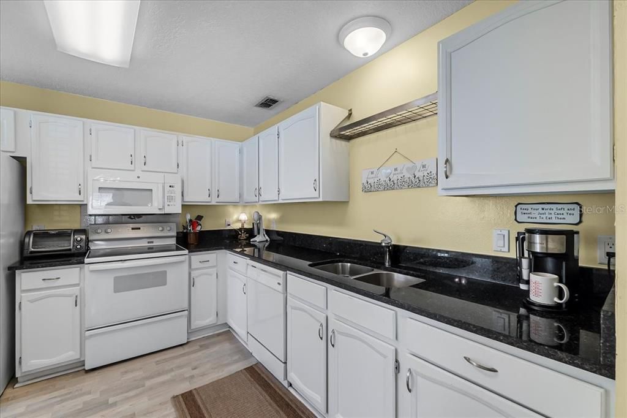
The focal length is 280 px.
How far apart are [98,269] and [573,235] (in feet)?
10.1

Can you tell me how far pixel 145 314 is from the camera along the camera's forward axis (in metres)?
2.53

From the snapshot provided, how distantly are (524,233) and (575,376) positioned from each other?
0.67 m

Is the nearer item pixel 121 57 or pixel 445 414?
pixel 445 414

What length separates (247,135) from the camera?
13.2ft

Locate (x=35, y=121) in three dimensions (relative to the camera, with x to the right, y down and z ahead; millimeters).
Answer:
(-2387, -750, 2420)

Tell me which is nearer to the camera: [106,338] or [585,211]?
[585,211]

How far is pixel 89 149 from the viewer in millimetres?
2656

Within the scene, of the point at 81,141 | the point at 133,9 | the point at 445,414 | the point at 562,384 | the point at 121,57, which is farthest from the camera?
the point at 81,141

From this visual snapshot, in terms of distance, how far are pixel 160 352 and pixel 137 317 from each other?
1.34ft

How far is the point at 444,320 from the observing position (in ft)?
3.50

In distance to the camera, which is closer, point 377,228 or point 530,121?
point 530,121

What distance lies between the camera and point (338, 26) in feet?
5.99

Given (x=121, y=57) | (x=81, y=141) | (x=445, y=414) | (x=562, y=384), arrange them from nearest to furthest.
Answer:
(x=562, y=384), (x=445, y=414), (x=121, y=57), (x=81, y=141)

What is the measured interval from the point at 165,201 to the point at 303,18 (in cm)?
217

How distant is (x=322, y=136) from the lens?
2.26 m

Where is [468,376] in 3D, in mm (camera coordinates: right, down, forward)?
(557, 601, 1011)

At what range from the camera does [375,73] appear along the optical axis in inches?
87.9

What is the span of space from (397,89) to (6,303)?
328cm

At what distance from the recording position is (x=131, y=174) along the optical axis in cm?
276

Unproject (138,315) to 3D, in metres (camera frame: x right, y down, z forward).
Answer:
(-1.55, 0.94, 2.50)

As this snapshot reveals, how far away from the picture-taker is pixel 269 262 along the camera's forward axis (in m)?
2.13

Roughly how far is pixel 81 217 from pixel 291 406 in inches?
106
